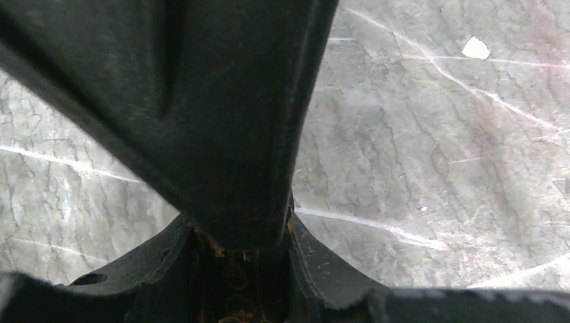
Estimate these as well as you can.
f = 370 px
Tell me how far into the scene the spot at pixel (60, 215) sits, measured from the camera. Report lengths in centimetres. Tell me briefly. The spot at pixel (60, 215) sits 17.0cm from the camera.
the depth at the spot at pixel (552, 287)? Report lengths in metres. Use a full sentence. The estimated depth of the spot at pixel (552, 287) from the camera is 0.137m.
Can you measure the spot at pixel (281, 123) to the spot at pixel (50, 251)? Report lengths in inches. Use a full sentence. The spot at pixel (50, 251) lies at a distance from the spot at pixel (281, 123) of about 6.4in.
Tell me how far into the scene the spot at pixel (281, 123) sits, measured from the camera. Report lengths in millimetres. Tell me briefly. The spot at pixel (281, 123) is at a depth of 62mm.
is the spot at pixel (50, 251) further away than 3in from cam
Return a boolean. True
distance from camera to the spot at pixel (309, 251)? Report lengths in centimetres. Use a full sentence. Measured from the camera, the spot at pixel (309, 251) is 9.6cm away.
